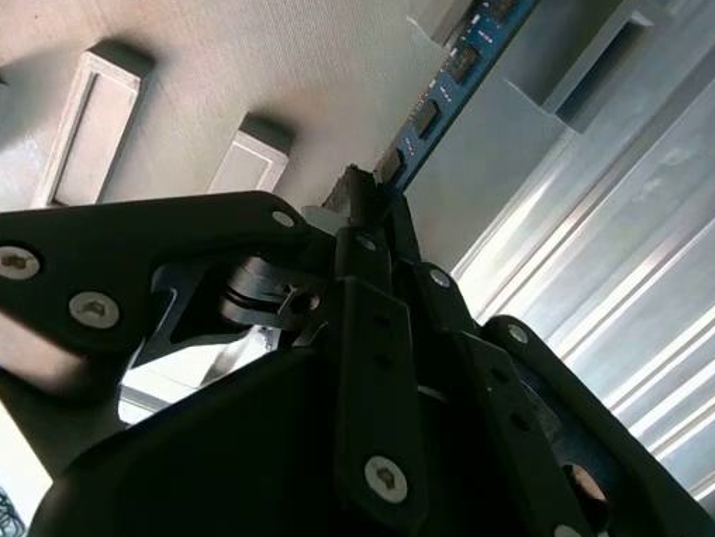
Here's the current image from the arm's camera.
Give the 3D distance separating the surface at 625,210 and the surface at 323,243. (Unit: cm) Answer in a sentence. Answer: The distance separating the surface at 625,210 and the surface at 323,243 is roughly 12.7 centimetres.
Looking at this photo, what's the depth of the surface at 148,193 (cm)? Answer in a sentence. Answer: Measured from the camera, the surface at 148,193 is 18.3 centimetres away.
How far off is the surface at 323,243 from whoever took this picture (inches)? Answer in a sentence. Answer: From the lens, the surface at 323,243 is about 4.9 inches away.
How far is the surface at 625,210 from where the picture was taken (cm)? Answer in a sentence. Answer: The range from the camera to the surface at 625,210 is 20.0 centimetres.
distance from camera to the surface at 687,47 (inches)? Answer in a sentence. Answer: The camera sees the surface at 687,47 at a depth of 6.7 inches.
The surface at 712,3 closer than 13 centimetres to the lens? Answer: no
